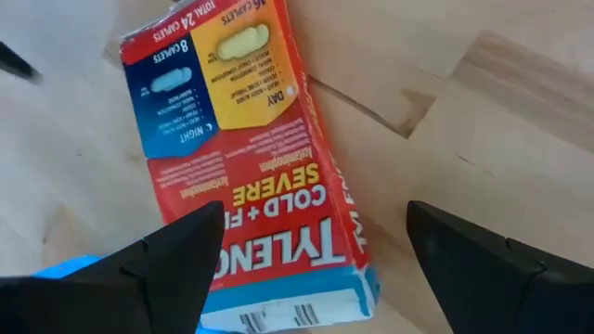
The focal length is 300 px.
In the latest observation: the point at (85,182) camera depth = 17.2 centimeters.
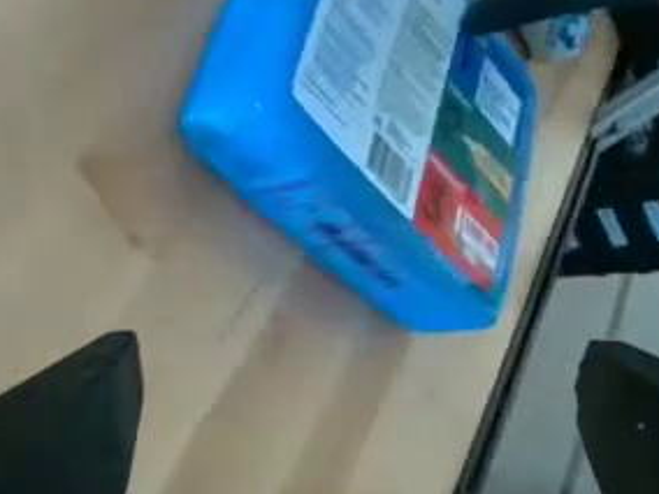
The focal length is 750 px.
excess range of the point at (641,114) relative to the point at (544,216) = 7.8 centimeters.
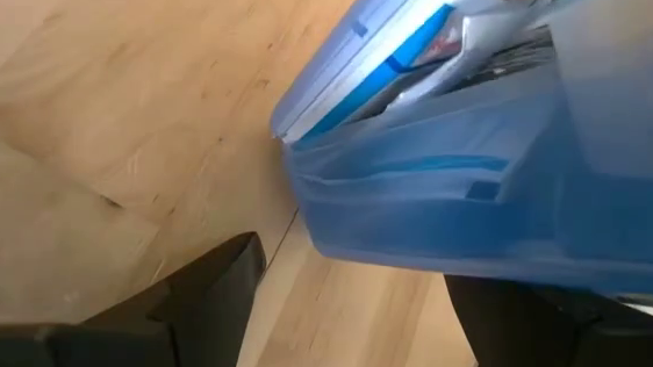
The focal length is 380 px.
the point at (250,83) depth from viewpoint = 10.3 centimeters.
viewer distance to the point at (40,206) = 7.4 centimeters.
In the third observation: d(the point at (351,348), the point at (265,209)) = 6.1 centimeters.
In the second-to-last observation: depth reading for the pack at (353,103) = 26.4 centimeters.
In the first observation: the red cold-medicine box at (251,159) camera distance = 11.0 centimeters.
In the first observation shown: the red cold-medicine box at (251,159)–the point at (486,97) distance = 8.3 centimeters.
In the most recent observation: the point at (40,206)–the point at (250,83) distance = 5.7 centimeters.
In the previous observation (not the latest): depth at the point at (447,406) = 35.7 centimeters.
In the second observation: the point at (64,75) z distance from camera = 22.3 centimeters.
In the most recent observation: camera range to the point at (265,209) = 10.7 centimeters.
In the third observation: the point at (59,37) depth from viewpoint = 7.6 centimeters.
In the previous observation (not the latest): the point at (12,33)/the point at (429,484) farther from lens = The point at (429,484).
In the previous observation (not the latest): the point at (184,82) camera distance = 25.7 centimeters.
